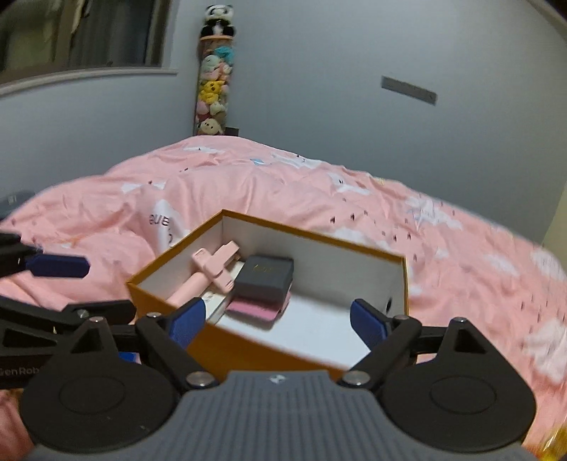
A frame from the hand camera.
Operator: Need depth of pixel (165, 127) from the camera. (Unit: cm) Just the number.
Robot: 171
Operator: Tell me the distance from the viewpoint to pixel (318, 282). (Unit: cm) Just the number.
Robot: 41
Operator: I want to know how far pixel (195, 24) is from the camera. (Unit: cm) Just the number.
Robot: 149
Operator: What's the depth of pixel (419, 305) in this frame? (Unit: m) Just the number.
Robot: 0.39
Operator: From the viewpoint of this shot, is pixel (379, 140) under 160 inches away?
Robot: Yep
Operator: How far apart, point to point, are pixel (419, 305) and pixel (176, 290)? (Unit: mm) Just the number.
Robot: 376
